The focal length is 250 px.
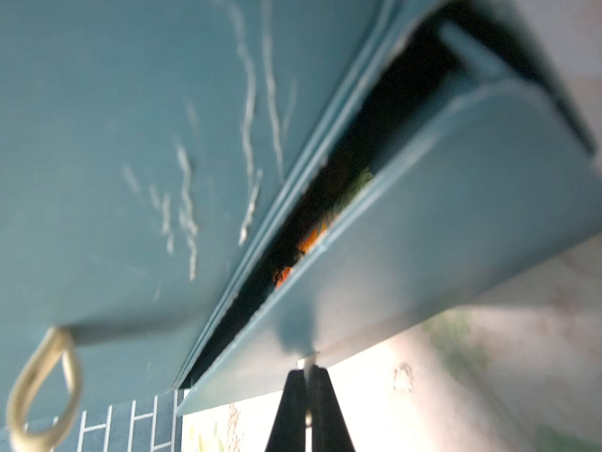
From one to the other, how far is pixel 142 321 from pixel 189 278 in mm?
20

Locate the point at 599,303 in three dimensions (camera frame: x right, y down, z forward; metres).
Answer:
(0.077, 0.019, 0.064)

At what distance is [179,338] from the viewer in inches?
3.21

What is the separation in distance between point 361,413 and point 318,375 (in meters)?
0.060

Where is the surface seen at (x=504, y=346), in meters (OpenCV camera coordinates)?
(0.065, 0.036, 0.080)

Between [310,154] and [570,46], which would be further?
[570,46]

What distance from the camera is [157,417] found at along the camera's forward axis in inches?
21.78

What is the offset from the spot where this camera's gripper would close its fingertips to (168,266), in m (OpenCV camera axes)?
(-0.027, -0.046, -0.043)

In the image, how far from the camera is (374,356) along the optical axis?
0.121m

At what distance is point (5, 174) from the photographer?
34mm

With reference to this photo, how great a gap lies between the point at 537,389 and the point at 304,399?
0.068 metres

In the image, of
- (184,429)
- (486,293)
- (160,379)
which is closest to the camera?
(486,293)

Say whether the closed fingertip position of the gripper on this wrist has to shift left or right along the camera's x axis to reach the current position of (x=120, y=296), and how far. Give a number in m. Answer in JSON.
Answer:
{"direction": "left", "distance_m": 0.038}

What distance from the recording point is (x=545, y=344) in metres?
0.072

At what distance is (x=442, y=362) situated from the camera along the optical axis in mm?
95

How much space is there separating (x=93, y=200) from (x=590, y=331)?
114mm

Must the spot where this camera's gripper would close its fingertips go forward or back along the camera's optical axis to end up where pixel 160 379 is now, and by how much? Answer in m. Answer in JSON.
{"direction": "forward", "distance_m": 0.020}

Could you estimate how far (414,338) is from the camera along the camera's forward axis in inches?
4.15

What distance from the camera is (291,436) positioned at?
2.44 inches

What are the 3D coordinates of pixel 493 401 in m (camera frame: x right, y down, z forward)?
(0.062, 0.053, 0.080)

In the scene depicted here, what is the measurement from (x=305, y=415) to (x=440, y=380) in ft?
0.190

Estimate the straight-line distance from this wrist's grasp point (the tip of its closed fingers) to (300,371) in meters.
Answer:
0.007

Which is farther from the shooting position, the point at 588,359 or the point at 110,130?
the point at 588,359

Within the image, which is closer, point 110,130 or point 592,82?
point 110,130

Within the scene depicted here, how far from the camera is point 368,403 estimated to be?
122 millimetres

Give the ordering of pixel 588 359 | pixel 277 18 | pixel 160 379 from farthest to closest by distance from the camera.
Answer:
pixel 160 379 → pixel 588 359 → pixel 277 18

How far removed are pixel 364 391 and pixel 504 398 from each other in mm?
62
